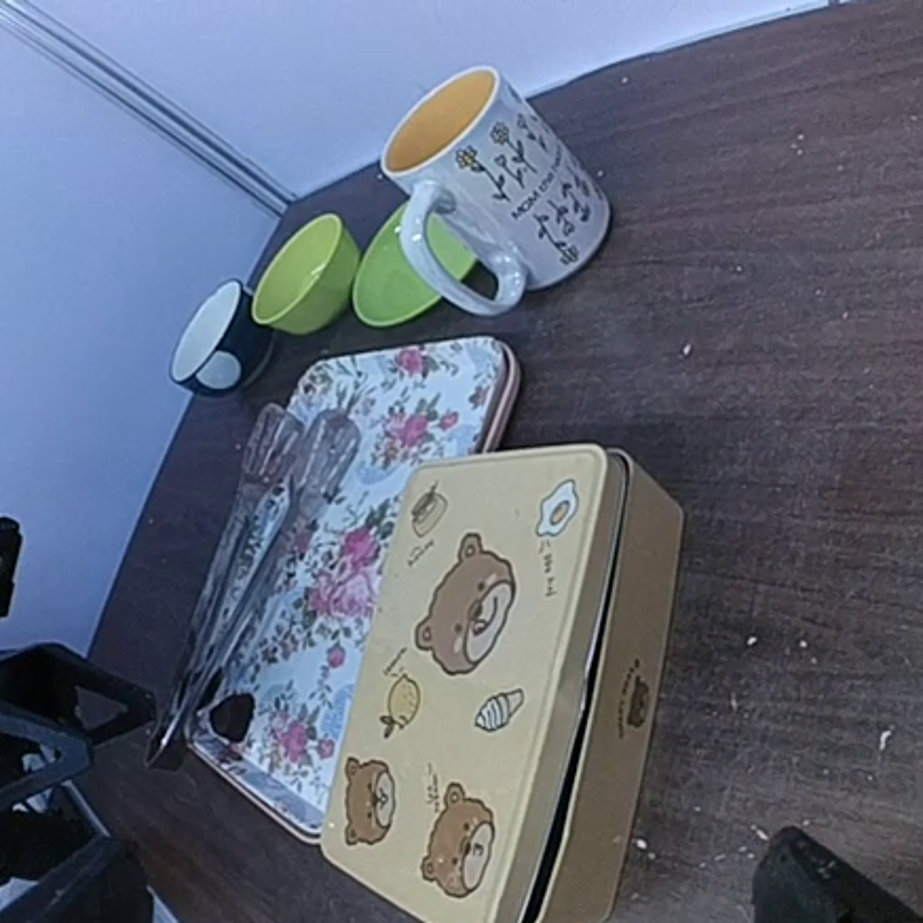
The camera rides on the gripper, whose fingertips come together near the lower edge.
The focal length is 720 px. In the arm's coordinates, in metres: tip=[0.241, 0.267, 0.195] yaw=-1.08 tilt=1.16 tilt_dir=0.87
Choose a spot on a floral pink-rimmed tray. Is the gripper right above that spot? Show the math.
Floral pink-rimmed tray: at (423, 402)
Where the gripper would land: (793, 880)
Gap right in the image ~ -0.158 m
Gap up in the image ~ 0.303 m
Image right, in the arm's axes = (cos(yaw), sin(yaw)) = (cos(-1.08), sin(-1.08)) = (0.471, -0.882)
Image up, in the arm's axes = (-sin(yaw), cos(yaw)) = (0.882, 0.471)
Move = gap right * image right + gap up * image up = -0.158 * (0.471, -0.882) + 0.303 * (0.882, 0.471) = (0.193, 0.282) m
Goal = tip + move = (0.241, 0.267) + (0.193, 0.282) = (0.434, 0.549) m
Length of the move = sqrt(0.193**2 + 0.282**2) = 0.342 m
Lined up (within 0.02 m)? 0.342 >= 0.02, so no
